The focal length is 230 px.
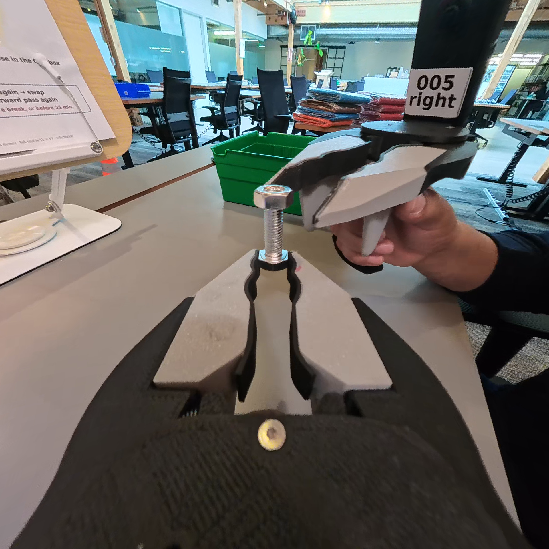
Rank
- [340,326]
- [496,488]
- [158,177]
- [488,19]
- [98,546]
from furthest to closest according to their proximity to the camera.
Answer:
[158,177] → [496,488] → [488,19] → [340,326] → [98,546]

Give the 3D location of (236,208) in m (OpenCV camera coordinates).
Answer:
(-0.076, -0.133, 0.463)

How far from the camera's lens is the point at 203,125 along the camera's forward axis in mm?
4558

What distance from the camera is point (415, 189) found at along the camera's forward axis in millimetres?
119

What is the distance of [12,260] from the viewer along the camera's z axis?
0.992 ft

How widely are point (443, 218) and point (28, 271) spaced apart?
0.465 meters

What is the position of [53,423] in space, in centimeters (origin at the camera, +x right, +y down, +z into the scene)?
(-16.3, 11.0, 17.0)

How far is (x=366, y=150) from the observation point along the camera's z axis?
15.5cm

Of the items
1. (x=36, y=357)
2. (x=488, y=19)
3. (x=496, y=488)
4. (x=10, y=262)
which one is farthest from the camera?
(x=10, y=262)

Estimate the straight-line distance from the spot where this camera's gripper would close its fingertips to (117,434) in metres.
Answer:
0.118

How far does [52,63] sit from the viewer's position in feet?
0.855

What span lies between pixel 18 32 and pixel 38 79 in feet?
0.127

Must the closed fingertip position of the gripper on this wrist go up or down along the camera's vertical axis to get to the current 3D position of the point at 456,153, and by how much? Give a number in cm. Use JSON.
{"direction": "up", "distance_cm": 5.4}

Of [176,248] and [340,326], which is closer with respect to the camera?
[340,326]

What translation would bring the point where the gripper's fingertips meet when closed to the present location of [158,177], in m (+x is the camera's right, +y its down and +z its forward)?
(-0.293, -0.231, 0.430)

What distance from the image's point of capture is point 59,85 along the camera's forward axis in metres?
0.267

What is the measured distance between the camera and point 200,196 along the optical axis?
1.640 ft

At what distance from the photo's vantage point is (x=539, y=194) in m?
2.129

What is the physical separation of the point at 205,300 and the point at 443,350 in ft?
0.817

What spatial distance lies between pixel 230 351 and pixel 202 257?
0.918 feet

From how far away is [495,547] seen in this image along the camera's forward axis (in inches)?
1.48

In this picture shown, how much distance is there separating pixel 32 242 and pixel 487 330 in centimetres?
180.5

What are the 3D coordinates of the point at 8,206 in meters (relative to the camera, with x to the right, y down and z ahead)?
(-0.490, -0.124, 0.424)

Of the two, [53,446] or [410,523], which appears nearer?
[410,523]

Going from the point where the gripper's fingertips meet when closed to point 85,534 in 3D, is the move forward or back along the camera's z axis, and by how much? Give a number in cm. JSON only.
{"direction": "back", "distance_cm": 11.5}

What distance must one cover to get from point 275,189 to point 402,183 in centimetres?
6.1

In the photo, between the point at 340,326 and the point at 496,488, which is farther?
the point at 496,488
